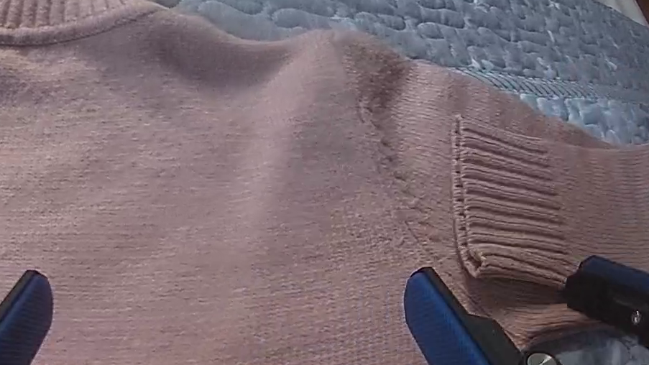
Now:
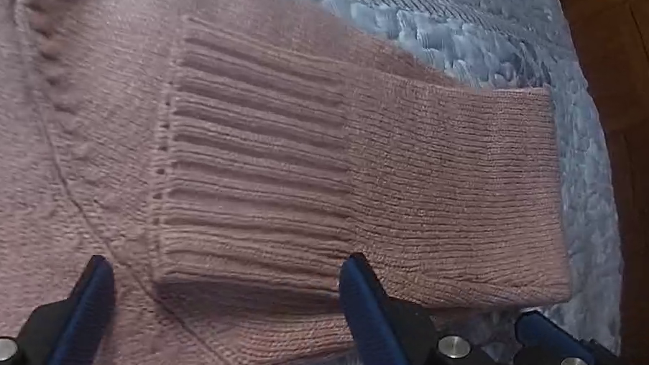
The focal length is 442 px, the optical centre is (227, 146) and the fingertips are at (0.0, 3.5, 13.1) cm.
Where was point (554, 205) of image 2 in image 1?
out of view
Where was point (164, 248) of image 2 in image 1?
[472, 259]
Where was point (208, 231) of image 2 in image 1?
[495, 247]
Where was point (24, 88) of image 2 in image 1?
[375, 162]
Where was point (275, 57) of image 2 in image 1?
[510, 138]
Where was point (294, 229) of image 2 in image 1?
[538, 246]
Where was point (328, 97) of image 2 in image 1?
[541, 162]
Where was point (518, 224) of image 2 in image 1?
out of view
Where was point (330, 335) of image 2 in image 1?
[565, 315]
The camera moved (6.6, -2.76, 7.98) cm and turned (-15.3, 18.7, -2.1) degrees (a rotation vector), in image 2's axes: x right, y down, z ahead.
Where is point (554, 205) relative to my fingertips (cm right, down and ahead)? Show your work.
Same point in image 1: out of view, so can't triangulate
Estimated depth ≈ 20.2 cm
Right of the camera ≈ 18.9 cm
Down from the camera ≈ 3.5 cm
From the fingertips = (right, down, depth) - fingertips = (18.9, 3.5, 20.2) - (0.0, 3.5, 13.1) = (18.9, 0.0, 7.1) cm
Between the fingers? no
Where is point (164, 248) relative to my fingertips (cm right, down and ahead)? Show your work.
Same point in image 1: (472, 259)
Lens distortion: too large to triangulate
Estimated depth ≈ 12.8 cm
Right of the camera = (x - centre x) · depth / focal length = (164 - 227) · 12.8 / 442 = -1.8 cm
Down from the camera = (y - centre y) · depth / focal length = (248 - 146) · 12.8 / 442 = 3.0 cm
From the fingertips = (right, down, depth) - fingertips = (-1.8, 3.0, 12.8) - (0.0, 3.5, 13.1) = (-1.8, -0.5, -0.3) cm
Between the fingers? yes
